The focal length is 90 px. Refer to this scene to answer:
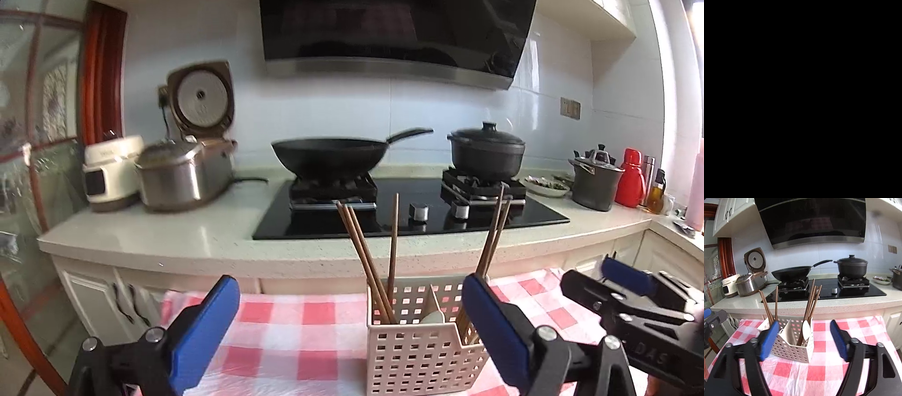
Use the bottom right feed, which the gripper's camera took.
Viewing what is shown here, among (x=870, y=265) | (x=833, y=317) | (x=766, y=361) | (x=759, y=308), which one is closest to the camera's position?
(x=766, y=361)

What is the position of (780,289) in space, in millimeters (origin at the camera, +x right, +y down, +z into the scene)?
(-165, -56, 679)

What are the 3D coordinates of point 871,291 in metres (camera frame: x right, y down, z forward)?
(0.442, -0.041, 0.488)

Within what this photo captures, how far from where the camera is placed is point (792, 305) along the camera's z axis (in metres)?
0.48

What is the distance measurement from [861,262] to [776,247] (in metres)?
0.77

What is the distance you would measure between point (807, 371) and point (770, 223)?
1.00 m

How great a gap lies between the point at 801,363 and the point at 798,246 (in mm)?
962

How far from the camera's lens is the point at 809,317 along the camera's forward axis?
262 mm

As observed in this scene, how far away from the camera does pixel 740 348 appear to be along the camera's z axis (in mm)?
64

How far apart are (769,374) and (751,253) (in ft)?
3.44

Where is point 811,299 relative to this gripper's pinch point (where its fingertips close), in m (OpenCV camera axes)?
(0.019, -0.032, 0.124)

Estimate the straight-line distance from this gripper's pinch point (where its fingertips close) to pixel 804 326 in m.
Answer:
0.12

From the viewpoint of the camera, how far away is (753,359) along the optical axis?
0.171ft

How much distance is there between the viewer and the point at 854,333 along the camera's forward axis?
345 mm

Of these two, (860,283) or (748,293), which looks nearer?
(860,283)

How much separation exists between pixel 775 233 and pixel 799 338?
0.86 meters

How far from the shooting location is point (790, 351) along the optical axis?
0.814 feet

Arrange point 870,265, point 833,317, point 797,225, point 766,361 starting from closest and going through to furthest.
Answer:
point 766,361
point 833,317
point 797,225
point 870,265

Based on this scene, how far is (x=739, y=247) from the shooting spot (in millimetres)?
942

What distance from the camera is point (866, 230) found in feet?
2.15

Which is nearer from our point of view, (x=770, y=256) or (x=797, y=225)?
(x=797, y=225)

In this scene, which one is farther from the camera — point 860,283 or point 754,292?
point 754,292

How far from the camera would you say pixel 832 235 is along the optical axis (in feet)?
2.23

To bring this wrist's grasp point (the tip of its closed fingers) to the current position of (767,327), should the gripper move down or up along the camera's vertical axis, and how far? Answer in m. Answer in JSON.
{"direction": "down", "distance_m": 0.058}

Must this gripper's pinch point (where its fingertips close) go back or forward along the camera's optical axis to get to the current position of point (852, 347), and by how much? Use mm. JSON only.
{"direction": "back", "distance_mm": 62}

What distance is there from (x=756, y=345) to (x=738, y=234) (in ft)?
4.88

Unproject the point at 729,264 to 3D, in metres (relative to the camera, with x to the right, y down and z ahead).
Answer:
(-1.071, -0.485, 0.996)
